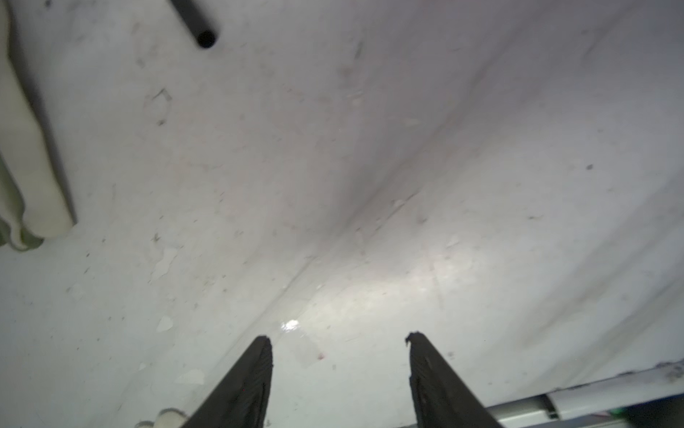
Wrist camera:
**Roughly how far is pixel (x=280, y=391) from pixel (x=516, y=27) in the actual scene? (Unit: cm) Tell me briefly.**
From pixel (x=280, y=391) to pixel (x=516, y=27) it is 27.4 centimetres.

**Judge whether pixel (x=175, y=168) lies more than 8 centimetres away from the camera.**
yes

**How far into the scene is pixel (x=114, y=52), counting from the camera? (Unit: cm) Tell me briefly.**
From the lens, pixel (x=114, y=52) is about 16.7 centimetres away.

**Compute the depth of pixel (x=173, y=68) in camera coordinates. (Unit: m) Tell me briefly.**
Seen from the camera, pixel (x=173, y=68) lies at a depth of 0.163 metres.

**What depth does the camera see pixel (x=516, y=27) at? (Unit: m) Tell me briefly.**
Along the camera's viewing axis, pixel (x=516, y=27) is 0.135 metres out.

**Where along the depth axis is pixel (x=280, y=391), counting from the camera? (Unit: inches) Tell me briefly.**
From the lens, pixel (x=280, y=391) is about 7.5 inches away.

